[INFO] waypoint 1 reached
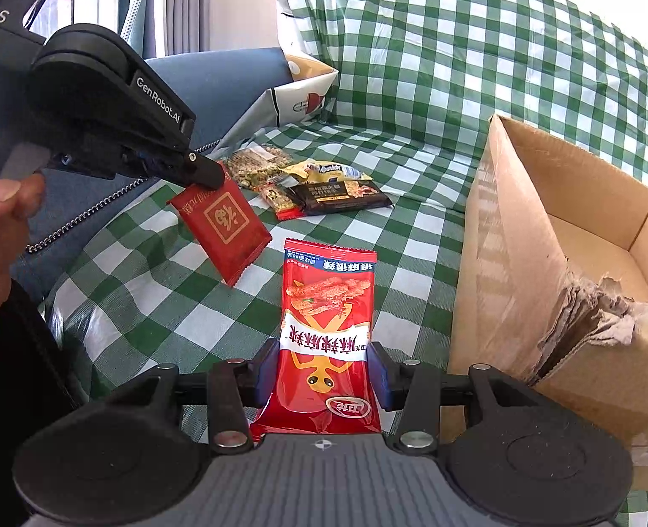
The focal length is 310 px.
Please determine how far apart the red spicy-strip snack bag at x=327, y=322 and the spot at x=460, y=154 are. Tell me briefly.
Approximately 51.4 cm.
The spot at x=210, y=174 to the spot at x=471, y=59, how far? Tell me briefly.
Close to 55.9 cm.
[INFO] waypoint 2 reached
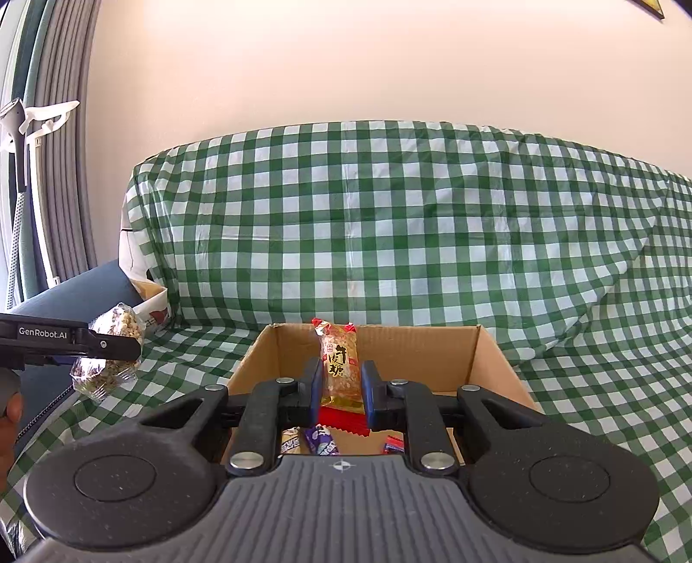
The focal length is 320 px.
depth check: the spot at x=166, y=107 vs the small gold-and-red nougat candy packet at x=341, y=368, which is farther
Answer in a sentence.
I'd go with the spot at x=166, y=107.
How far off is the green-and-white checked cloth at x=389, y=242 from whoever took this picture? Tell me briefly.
Depth: 62.4 cm.
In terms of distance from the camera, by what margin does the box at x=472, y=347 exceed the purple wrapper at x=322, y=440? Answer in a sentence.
The gap is 10.6 cm.
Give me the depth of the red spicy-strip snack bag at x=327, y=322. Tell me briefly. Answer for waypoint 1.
14.5 cm, roughly.
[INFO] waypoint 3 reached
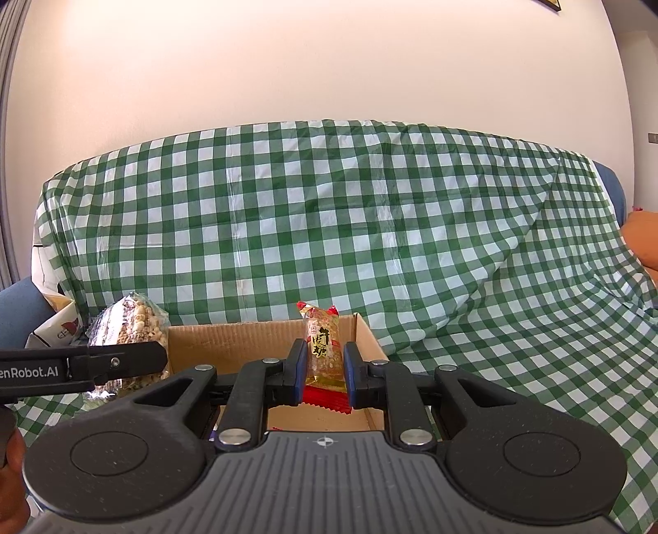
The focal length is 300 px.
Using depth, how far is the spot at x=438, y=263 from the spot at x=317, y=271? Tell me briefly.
About 26.0 cm, straight-line.
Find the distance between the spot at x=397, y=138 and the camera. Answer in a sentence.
The camera is 64.9 cm from the spot at x=397, y=138.
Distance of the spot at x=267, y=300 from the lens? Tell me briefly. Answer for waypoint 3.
60.1 cm.
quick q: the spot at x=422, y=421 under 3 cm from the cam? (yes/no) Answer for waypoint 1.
no
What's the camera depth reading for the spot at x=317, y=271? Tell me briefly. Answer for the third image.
62.7 cm, roughly.
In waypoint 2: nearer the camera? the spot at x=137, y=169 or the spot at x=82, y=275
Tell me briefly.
The spot at x=82, y=275, it seems.
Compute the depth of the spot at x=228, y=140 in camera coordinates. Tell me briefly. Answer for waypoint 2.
Around 65.3 cm.
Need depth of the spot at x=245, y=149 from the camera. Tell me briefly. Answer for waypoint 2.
Looks like 64.2 cm.
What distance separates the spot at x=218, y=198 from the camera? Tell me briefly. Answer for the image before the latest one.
About 64.1 cm.
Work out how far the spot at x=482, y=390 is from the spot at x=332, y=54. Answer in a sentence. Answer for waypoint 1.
The distance is about 63.5 cm.
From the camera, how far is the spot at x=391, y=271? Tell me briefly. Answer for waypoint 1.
Somewhere near 27.5 cm.
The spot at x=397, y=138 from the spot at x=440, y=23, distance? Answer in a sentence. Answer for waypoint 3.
It comes to 53.3 cm.
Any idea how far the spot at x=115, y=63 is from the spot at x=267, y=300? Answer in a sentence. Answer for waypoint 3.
I'd say 85.1 cm.
